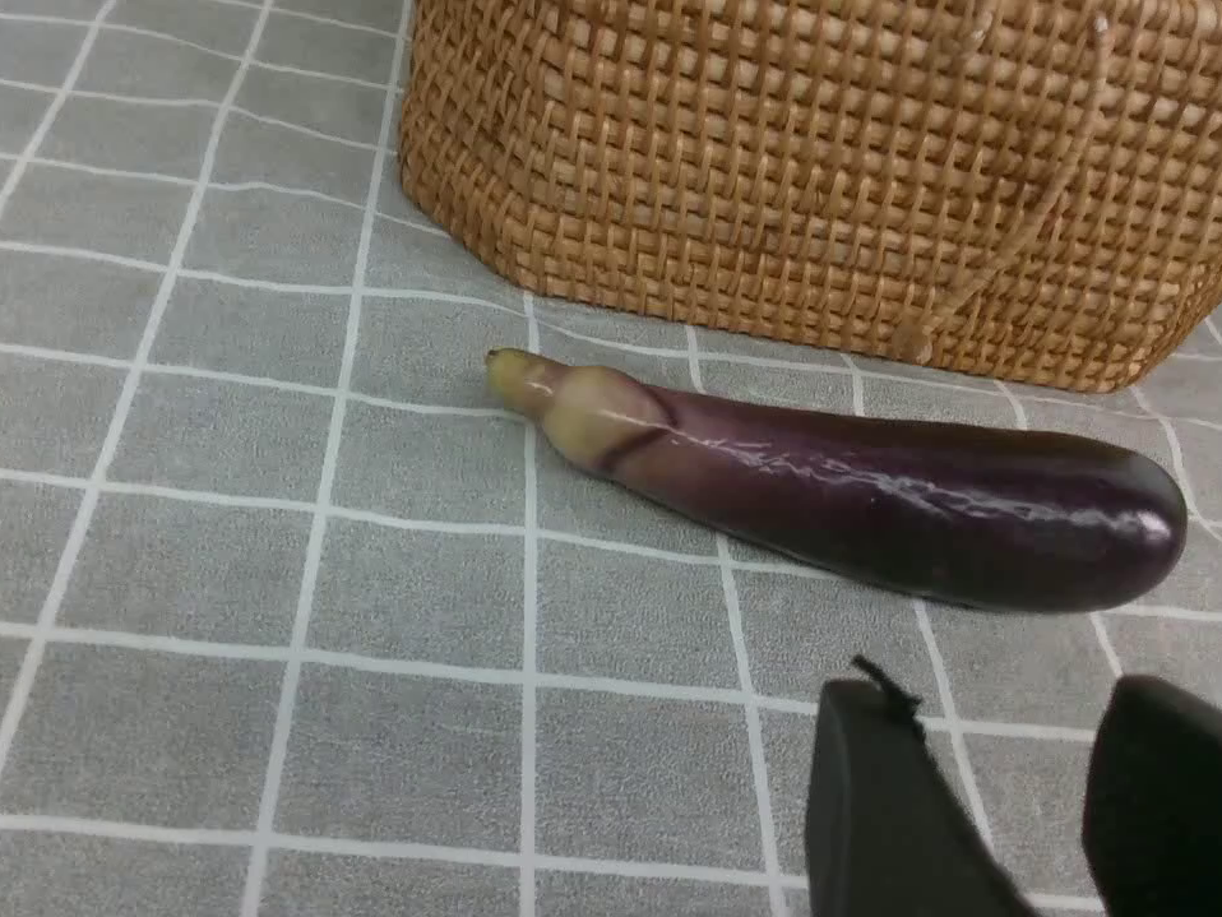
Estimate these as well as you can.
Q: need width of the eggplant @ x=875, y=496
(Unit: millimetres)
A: Probably around 37 mm.
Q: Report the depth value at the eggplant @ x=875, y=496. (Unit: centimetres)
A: Looks like 26.2 cm.
